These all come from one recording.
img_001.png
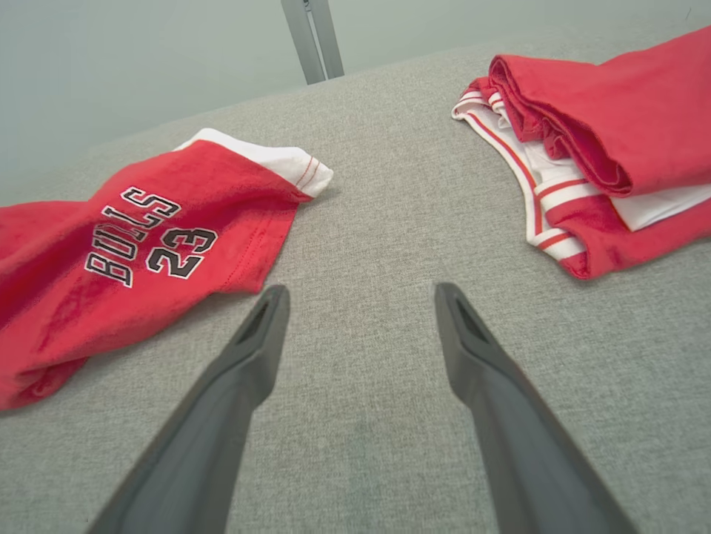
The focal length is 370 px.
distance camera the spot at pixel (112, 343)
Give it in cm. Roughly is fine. 19
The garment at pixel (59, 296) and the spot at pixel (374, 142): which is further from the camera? spot at pixel (374, 142)
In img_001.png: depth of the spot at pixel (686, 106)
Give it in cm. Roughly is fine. 19
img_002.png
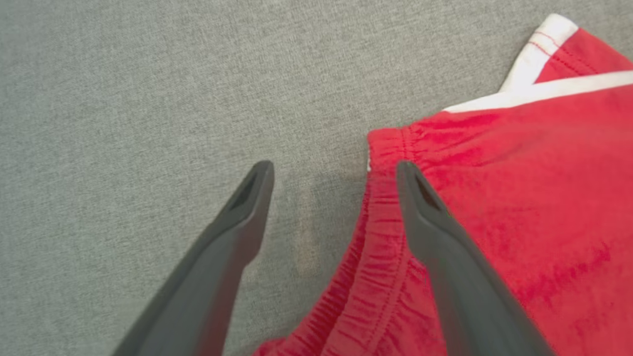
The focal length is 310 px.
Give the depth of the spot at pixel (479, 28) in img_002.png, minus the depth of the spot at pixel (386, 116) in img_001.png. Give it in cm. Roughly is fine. -15
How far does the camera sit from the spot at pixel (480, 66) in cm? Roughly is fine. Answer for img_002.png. 15
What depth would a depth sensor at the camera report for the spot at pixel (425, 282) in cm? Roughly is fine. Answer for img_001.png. 19
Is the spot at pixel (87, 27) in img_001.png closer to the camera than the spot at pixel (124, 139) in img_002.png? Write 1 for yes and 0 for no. 0
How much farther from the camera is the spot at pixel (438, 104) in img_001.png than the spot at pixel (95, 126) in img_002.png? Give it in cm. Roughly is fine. 12
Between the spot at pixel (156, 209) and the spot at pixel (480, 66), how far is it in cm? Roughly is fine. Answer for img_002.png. 19
